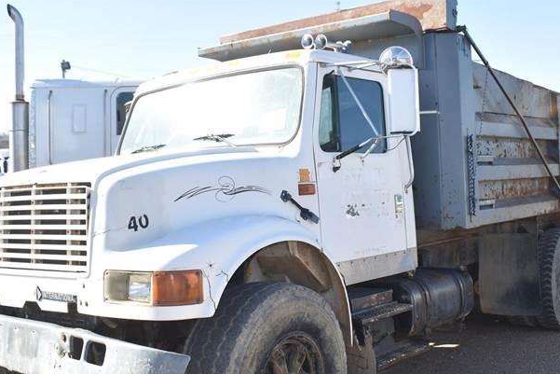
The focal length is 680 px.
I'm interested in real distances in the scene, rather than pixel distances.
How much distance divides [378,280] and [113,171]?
2414 millimetres

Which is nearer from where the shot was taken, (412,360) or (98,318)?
(98,318)

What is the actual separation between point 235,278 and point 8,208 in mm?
1349

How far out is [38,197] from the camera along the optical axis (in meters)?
3.80

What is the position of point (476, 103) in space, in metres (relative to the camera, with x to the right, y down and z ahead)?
(1.70, -0.72, 5.68)

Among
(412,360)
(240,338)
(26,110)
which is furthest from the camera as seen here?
(26,110)

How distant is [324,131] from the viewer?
429cm

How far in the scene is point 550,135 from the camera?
23.0 feet

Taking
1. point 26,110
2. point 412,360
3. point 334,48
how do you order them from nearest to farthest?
1. point 334,48
2. point 412,360
3. point 26,110

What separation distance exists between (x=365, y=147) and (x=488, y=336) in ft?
10.8

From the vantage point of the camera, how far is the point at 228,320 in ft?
11.3

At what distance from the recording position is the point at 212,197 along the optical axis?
367 centimetres

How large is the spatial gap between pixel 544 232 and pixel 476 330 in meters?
1.31

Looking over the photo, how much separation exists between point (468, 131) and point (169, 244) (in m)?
3.05

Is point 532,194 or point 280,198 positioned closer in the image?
point 280,198

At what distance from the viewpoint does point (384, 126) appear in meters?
4.80

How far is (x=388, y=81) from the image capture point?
4.28 m

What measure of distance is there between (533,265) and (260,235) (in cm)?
409

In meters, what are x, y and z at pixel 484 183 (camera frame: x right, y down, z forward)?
(1.77, -0.03, 5.71)

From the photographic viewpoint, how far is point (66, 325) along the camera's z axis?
12.7 ft

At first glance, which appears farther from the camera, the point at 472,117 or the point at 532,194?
the point at 532,194

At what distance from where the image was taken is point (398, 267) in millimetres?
4891

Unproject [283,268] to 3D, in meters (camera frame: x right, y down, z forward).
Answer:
(0.03, 0.49, 4.14)
